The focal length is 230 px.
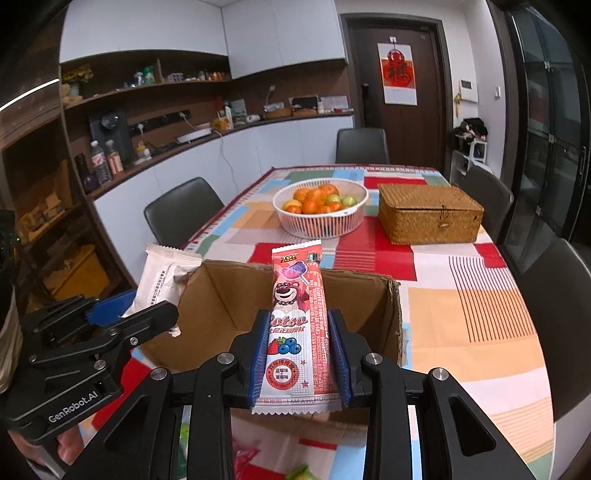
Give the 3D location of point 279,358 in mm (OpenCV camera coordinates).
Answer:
(-8, 44, 89)

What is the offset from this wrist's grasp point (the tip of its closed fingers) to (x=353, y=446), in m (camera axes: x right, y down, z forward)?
(0.063, 0.187, 0.060)

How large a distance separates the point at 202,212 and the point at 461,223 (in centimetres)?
95.1

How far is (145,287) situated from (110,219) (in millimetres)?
959

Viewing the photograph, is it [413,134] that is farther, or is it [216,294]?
[413,134]

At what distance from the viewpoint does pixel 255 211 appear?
0.73m

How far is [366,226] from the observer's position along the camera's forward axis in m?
0.56

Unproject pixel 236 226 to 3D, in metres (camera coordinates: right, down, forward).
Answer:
(-0.188, -0.084, 0.661)

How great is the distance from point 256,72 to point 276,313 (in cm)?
212.9

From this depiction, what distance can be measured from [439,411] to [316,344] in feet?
0.19

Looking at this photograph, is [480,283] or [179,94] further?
[179,94]

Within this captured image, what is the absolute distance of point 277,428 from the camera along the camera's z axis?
22.1 cm

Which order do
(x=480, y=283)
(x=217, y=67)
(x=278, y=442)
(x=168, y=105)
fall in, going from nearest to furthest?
(x=278, y=442)
(x=480, y=283)
(x=168, y=105)
(x=217, y=67)

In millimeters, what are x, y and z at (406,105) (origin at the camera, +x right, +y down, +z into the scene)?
(1050, -1447, 1690)

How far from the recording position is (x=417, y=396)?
61mm

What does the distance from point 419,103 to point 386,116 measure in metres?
0.39

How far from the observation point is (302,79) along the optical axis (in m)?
1.66

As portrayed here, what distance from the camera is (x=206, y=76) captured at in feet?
4.99

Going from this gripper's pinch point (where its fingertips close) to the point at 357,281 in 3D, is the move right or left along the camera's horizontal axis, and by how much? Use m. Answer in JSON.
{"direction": "right", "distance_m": 0.058}

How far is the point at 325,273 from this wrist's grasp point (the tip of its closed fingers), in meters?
0.11

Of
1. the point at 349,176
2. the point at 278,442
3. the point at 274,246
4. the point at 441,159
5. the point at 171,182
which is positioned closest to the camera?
the point at 278,442

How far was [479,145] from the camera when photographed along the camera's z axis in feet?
4.32

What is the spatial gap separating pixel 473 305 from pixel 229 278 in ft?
1.33

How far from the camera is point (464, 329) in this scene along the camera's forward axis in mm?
282

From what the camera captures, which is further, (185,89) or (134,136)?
(185,89)

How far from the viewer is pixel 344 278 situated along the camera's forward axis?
0.23 meters

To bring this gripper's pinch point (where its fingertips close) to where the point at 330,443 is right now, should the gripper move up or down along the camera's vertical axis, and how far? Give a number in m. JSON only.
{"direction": "down", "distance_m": 0.186}
